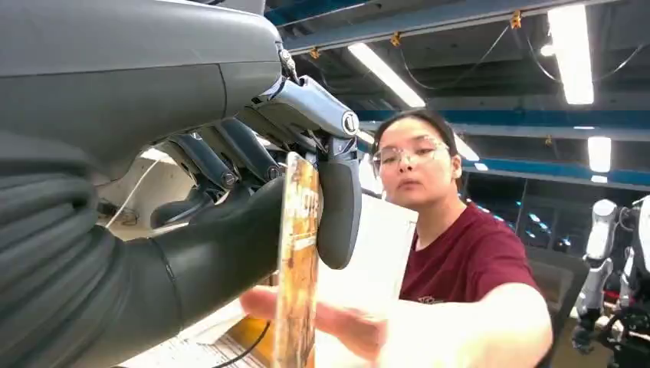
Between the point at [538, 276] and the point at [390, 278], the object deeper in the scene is the point at [538, 276].
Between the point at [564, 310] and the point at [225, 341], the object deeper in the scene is the point at [564, 310].
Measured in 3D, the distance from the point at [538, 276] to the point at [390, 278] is 53 centimetres.
